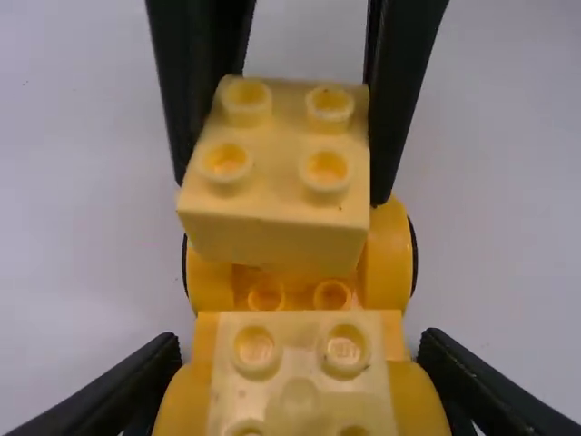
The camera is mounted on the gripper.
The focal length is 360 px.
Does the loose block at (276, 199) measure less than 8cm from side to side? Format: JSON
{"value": true}

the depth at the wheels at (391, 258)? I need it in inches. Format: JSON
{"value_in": 3}

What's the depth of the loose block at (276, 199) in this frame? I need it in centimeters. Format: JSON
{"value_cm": 6}

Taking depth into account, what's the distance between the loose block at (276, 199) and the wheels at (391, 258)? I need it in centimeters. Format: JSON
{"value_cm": 3}

